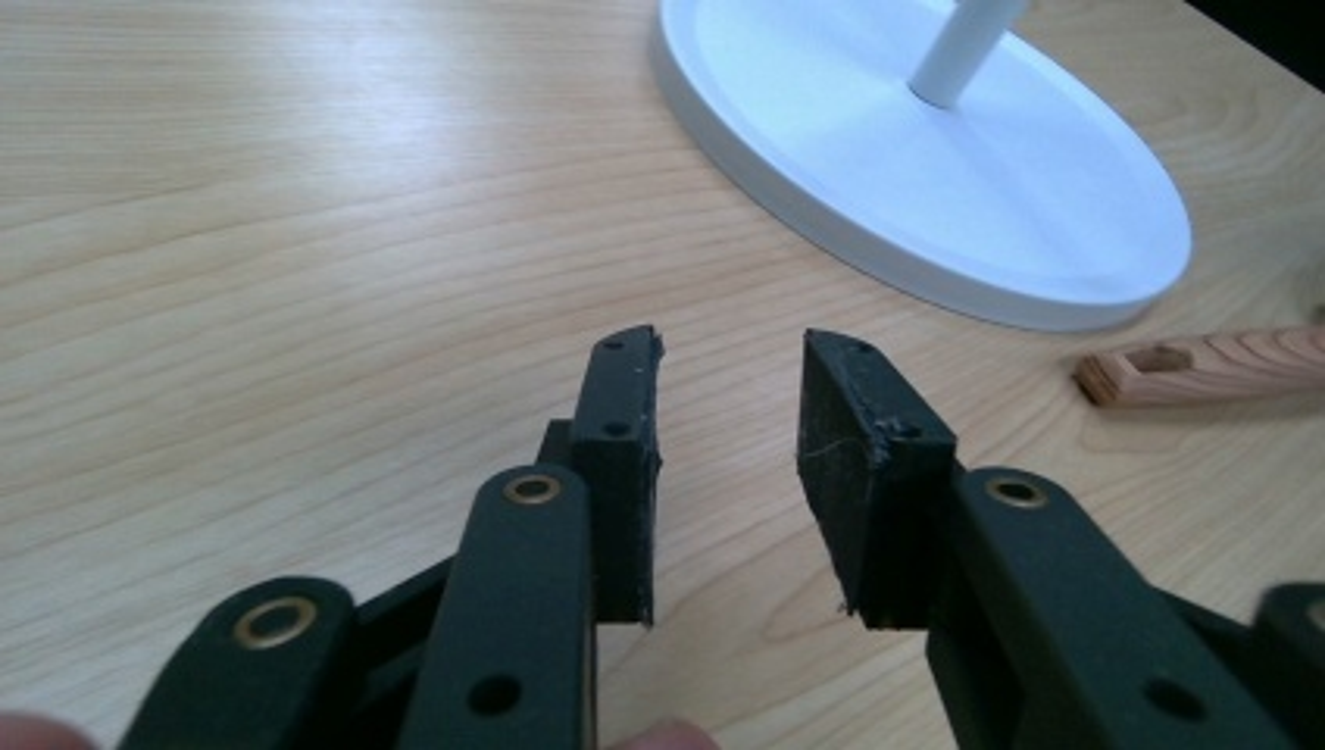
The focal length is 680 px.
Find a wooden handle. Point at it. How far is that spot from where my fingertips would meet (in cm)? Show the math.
Where the fingertips would meet: at (723, 387), depth: about 11.2 cm
Wooden handle: at (1257, 364), depth: about 19.2 cm
Ahead = object depth - fingertip depth = 19.2 - 11.2 = 8.0 cm
Right of the fingertips: about 16.0 cm
Down from the fingertips: about -0.5 cm
Total distance = sqrt(ahead^2 + right^2 + down^2) = sqrt(8.0^2 + 16.0^2 + (-0.5)^2) = 17.9 cm
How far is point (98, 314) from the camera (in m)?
0.119
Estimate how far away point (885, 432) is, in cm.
7.7
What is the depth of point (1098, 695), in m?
0.048
